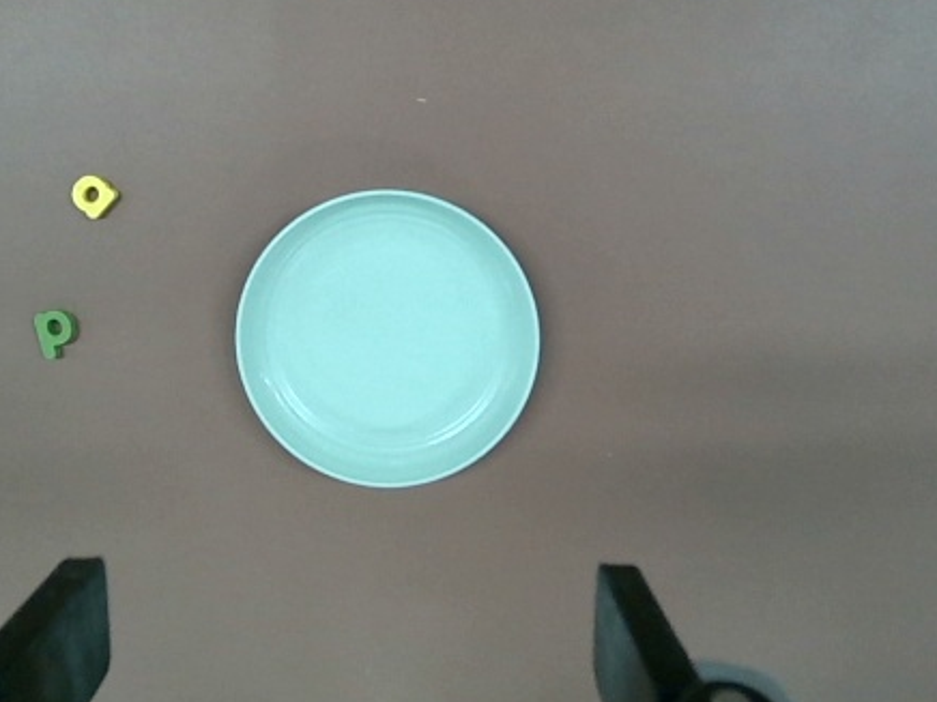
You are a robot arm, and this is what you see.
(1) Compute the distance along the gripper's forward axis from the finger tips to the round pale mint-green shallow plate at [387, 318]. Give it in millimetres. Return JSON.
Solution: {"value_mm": 400}
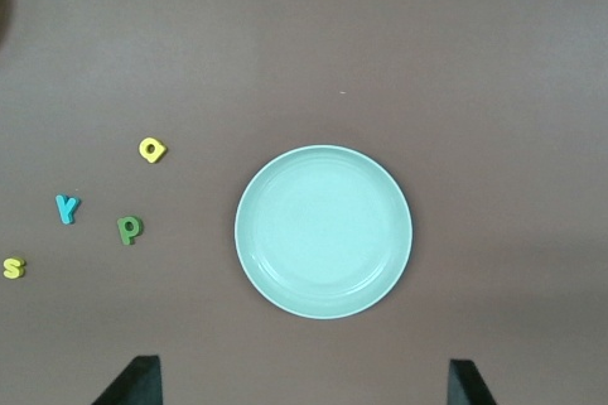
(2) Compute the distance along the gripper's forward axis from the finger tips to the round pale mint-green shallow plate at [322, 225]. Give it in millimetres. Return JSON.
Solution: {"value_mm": 403}
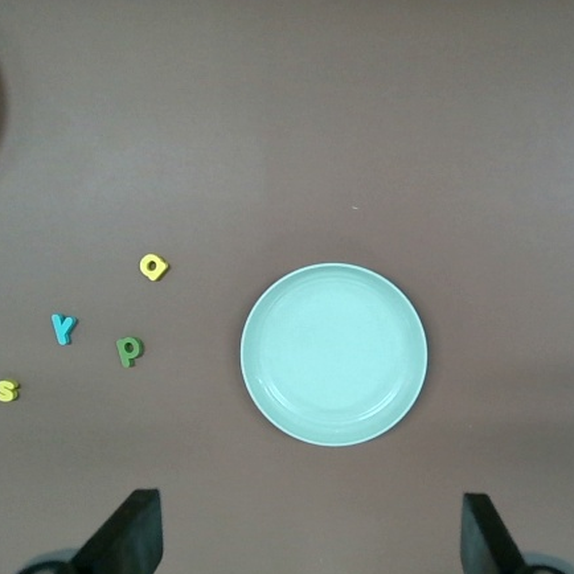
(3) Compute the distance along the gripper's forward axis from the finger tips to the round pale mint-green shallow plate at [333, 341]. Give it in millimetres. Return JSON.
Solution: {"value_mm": 400}
